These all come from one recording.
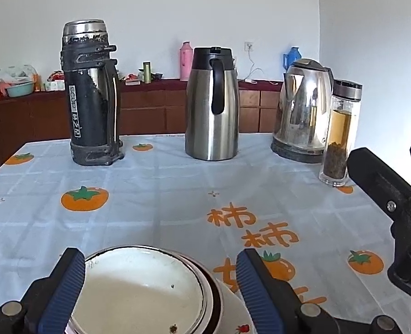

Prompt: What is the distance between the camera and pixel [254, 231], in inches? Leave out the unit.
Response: 16.1

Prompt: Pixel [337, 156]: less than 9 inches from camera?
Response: no

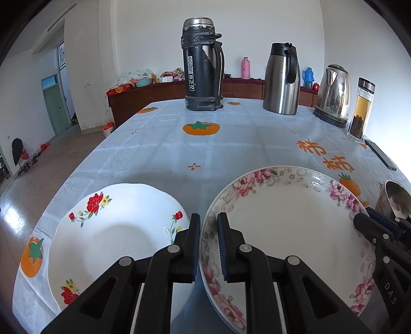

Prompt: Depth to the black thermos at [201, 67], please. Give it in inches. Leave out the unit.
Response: 15.6

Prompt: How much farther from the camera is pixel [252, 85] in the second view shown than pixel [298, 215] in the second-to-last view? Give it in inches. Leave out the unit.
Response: 53.2

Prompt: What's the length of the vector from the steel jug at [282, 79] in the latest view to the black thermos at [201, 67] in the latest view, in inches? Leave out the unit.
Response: 10.2

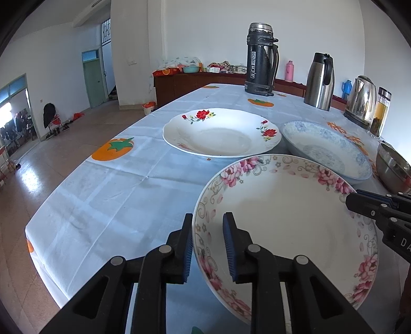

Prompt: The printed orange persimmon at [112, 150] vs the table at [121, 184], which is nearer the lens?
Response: table

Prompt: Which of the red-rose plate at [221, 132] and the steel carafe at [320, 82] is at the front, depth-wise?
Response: red-rose plate

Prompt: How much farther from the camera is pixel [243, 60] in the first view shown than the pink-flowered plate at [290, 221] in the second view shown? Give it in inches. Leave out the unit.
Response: 95.3

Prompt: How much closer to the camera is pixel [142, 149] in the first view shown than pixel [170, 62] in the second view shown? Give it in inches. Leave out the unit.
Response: 51.1

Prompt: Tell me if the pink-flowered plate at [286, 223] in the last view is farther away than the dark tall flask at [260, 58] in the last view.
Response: no

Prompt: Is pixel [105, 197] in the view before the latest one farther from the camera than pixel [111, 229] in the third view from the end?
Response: no

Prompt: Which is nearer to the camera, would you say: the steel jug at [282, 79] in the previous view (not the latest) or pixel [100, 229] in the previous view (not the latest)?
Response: pixel [100, 229] in the previous view (not the latest)

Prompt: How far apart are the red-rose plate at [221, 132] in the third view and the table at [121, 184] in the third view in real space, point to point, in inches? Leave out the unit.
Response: 7.1

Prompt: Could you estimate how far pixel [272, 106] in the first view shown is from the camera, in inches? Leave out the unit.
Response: 93.6

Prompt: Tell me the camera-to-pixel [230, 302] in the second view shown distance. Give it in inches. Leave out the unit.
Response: 3.3

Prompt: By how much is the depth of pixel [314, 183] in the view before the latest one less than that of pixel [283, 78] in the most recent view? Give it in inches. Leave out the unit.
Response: 75.6

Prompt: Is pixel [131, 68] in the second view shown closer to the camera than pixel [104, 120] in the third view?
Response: yes

